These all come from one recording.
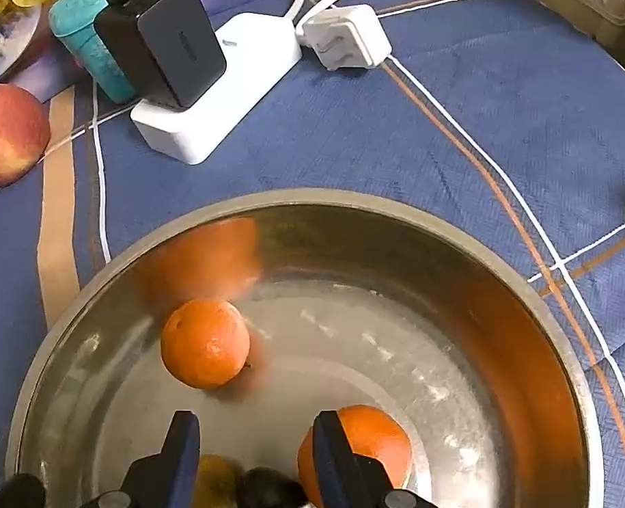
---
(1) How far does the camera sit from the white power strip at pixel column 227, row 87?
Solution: about 8.8 inches
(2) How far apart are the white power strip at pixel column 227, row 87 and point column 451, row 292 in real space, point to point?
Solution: about 6.4 inches
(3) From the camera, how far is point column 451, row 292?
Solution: about 6.2 inches
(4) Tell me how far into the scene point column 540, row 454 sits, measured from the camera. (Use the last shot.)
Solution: about 5.0 inches
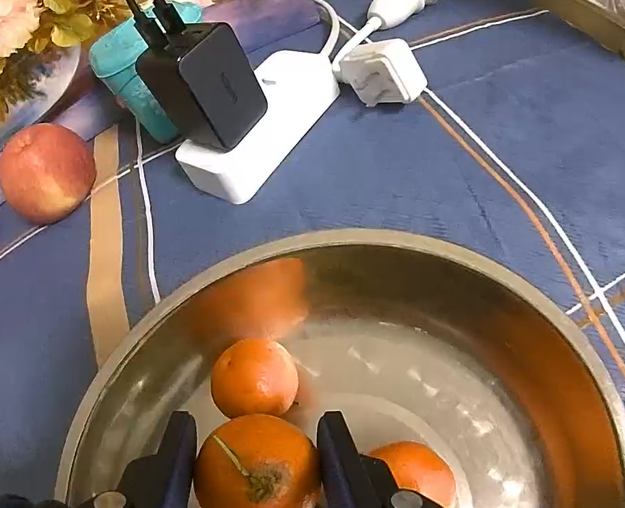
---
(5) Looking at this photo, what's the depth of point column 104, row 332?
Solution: about 8.2 inches
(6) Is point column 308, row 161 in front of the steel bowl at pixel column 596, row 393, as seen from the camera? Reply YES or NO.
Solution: NO
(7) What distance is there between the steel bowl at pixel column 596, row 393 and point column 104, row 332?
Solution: about 9.3 inches
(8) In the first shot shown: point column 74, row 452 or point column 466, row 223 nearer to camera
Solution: point column 74, row 452
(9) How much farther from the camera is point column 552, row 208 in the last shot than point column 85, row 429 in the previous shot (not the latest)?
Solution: 1.4 inches
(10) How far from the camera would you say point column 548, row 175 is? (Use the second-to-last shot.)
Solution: about 7.8 inches
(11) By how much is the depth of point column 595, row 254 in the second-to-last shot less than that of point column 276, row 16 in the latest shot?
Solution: 6.0 inches
